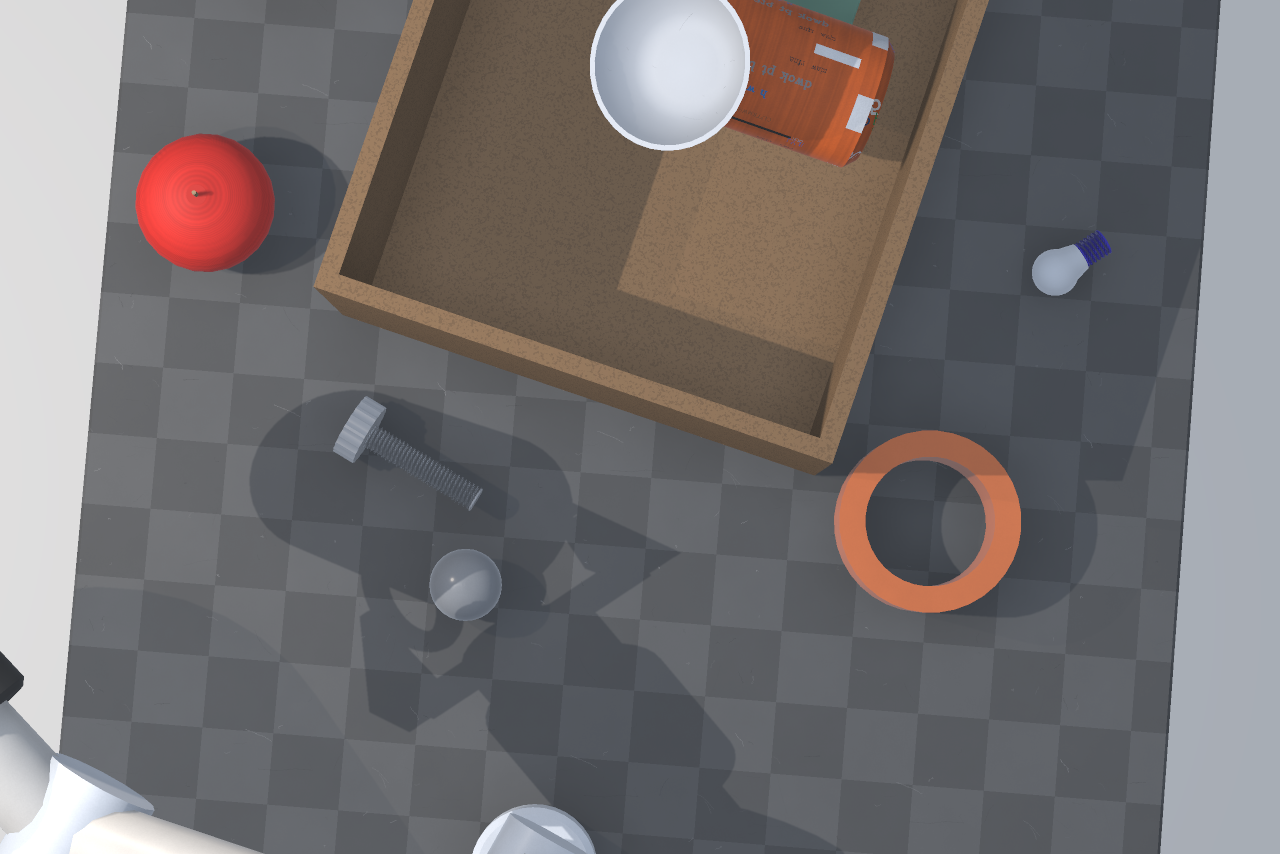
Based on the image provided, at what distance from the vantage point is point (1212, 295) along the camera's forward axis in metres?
2.61

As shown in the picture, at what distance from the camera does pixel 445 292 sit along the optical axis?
185.7 cm

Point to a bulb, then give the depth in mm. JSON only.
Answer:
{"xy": [1068, 264], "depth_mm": 1836}

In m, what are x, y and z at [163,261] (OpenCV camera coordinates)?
(-0.287, -0.100, 1.861)

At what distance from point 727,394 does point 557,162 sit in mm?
174

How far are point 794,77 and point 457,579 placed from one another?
35.2 centimetres

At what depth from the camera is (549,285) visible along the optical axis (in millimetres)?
1858

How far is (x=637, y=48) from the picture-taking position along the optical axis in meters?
1.75

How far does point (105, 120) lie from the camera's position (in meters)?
2.62

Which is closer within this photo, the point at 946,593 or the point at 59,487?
the point at 946,593

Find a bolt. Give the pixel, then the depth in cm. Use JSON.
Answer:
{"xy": [399, 453], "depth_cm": 183.0}

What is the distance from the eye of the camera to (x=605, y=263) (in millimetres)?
1858

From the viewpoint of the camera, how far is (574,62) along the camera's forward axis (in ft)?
6.12

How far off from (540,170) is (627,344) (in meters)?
0.12

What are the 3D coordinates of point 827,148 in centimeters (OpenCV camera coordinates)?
(10.8, -16.0, 177.2)

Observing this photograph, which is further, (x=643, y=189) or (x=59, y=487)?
(x=59, y=487)

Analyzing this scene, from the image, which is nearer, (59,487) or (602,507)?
(602,507)

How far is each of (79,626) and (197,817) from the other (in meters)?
0.14

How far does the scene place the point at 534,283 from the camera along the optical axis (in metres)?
1.86
